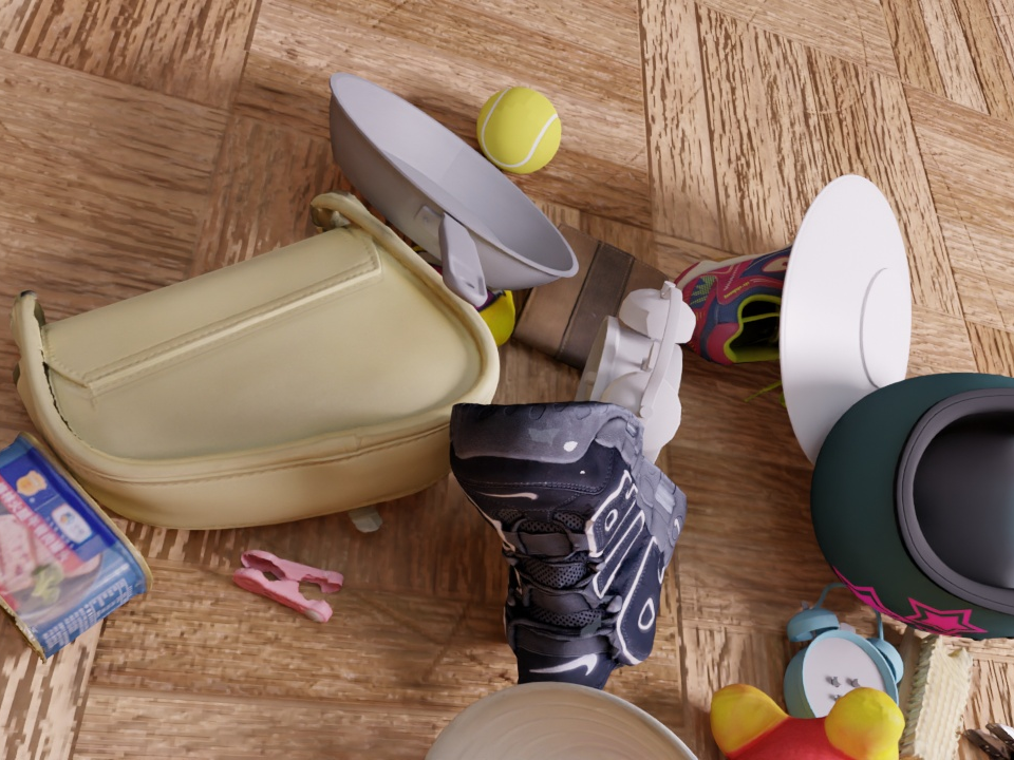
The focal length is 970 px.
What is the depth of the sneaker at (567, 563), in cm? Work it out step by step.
Opposite edges: (567, 401), (567, 682)
True size parallel to the image plane ≈ 14.8 cm
Size in pixels = 682 - 401 = 281 px
Distance from the camera = focal length · true size / size in pixels = 970 · 14.8 / 281 = 51.1 cm
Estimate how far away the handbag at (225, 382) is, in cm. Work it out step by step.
Opposite edges: (49, 449), (474, 308)
True size parallel to the image plane ≈ 24.9 cm
Size in pixels = √((474 - 49)² + (449 - 308)²) = 448 px
Distance from the camera = focal length · true size / size in pixels = 970 · 24.9 / 448 = 53.9 cm
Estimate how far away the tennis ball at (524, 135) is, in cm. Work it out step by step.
Opposite edges: (518, 86), (518, 174)
True size parallel to the image plane ≈ 6.8 cm
Size in pixels = 174 - 86 = 88 px
Distance from the camera = focal length · true size / size in pixels = 970 · 6.8 / 88 = 75.0 cm
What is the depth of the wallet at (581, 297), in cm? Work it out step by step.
Opposite edges: (615, 246), (561, 362)
True size parallel to the image plane ≈ 9.5 cm
Size in pixels = √((615 - 561)² + (362 - 246)²) = 128 px
Distance from the camera = focal length · true size / size in pixels = 970 · 9.5 / 128 = 72.0 cm
